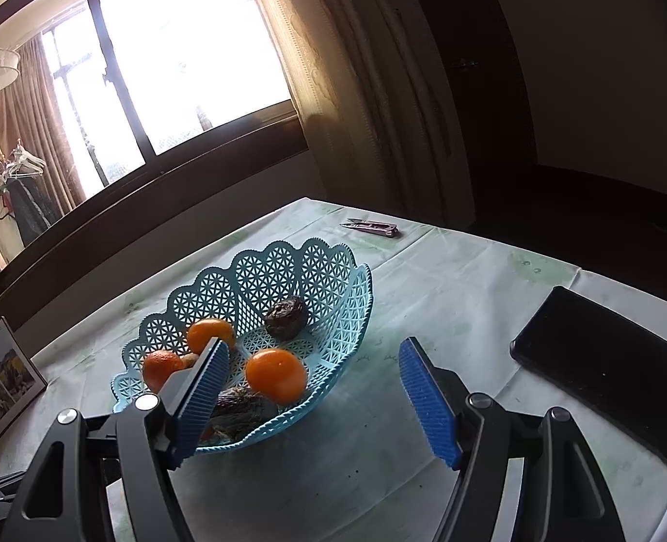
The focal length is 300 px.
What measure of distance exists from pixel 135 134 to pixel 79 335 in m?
0.599

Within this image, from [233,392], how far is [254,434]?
0.041m

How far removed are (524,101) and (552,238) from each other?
3.625ft

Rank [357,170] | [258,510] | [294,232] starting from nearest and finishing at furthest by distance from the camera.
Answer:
[258,510] → [294,232] → [357,170]

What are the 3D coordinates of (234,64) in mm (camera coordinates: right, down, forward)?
(-304, -667, 753)

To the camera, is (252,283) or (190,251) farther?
(190,251)

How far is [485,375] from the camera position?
15.9 cm

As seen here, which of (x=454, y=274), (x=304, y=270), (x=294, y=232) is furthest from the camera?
(x=294, y=232)

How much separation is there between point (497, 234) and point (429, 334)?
1.418m

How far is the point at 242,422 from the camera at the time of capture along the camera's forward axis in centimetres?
13.8

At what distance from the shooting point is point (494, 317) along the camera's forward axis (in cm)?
19.4

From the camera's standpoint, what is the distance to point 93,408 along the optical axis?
0.229 meters

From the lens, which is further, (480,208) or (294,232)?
(480,208)

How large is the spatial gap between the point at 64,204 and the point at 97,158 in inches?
6.95

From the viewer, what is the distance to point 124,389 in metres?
0.171

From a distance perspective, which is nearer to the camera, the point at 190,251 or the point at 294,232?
the point at 294,232

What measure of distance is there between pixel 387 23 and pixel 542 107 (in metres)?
1.661

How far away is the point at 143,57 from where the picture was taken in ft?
1.914

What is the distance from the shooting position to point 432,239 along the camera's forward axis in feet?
1.023

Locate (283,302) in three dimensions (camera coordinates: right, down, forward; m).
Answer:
(-0.043, 0.027, 0.255)

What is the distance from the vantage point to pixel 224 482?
5.69 inches

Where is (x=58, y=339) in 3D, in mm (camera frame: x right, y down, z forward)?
(-504, 131, 363)

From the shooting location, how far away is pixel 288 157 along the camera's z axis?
823 millimetres
